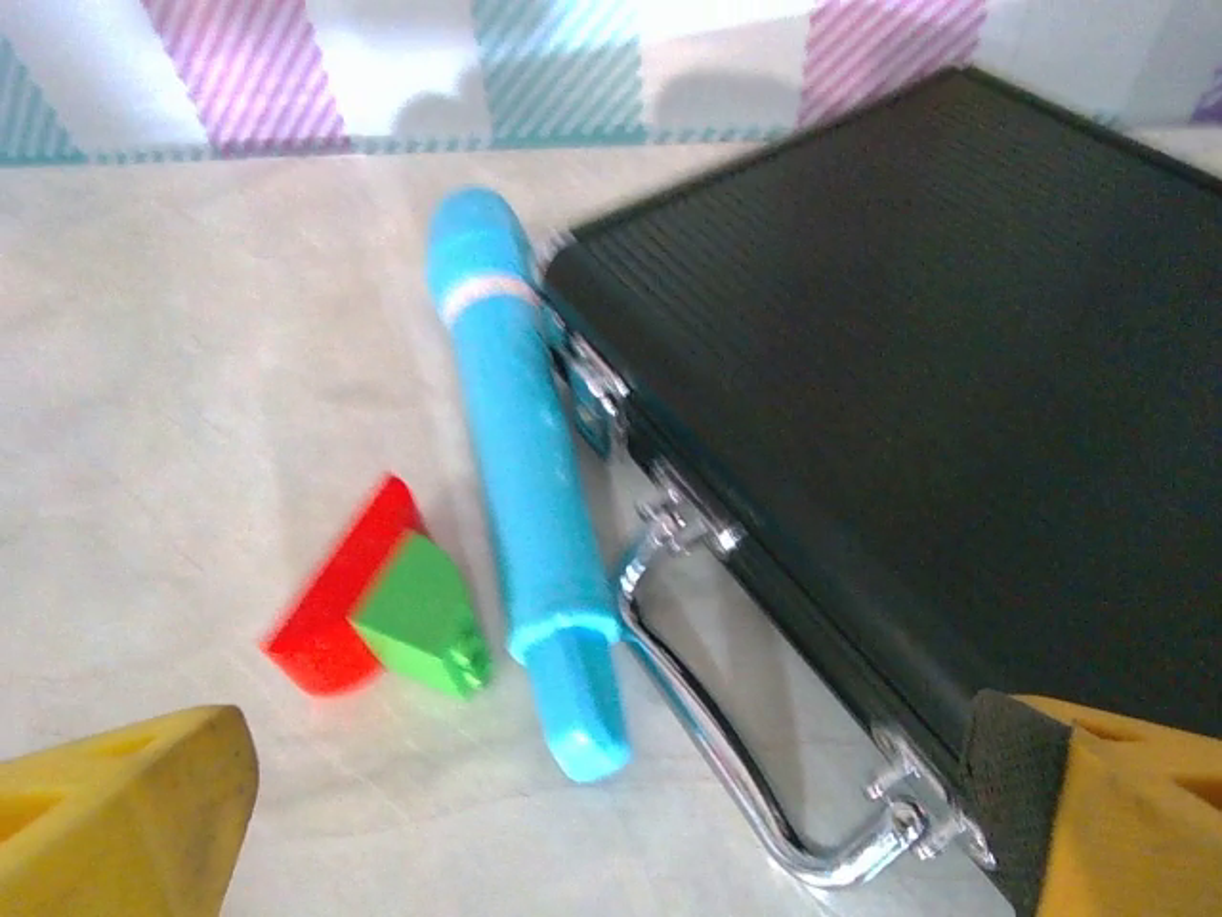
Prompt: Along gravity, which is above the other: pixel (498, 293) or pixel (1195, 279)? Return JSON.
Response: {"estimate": "pixel (1195, 279)"}

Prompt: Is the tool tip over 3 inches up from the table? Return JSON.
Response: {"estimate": true}

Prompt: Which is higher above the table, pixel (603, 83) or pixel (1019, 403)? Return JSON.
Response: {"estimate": "pixel (1019, 403)"}

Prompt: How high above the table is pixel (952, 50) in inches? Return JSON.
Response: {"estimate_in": 1}

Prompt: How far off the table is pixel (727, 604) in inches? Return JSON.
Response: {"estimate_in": 0}

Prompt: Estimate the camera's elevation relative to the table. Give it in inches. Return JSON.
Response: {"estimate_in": 8}

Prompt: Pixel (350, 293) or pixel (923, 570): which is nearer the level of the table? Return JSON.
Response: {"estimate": "pixel (350, 293)"}

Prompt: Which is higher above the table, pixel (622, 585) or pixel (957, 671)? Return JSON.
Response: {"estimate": "pixel (957, 671)"}

